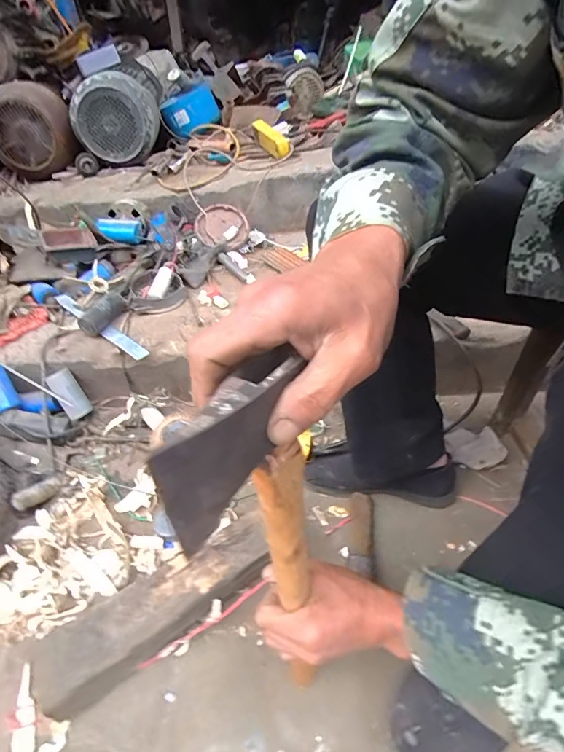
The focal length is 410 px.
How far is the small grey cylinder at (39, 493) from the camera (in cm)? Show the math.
Edges: (11, 506), (62, 483)
Real span ≈ 9.9 cm
Span in the image = √((62 − 11)² + (506 − 483)²) = 56 px
Depth = focal length × real span ÷ span in the image = 410 × 9.9 ÷ 56 = 72.5 cm
